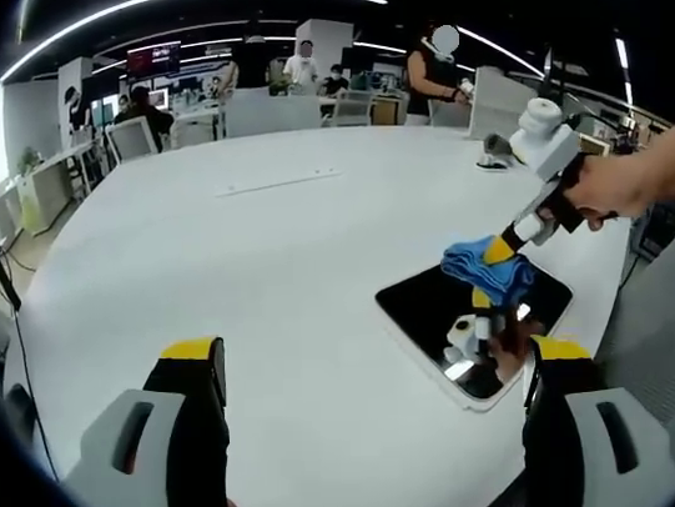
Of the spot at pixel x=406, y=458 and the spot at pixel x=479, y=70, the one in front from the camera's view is the spot at pixel x=406, y=458.
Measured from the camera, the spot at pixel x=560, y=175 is 184 millimeters away.
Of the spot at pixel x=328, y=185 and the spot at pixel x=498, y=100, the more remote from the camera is the spot at pixel x=498, y=100.
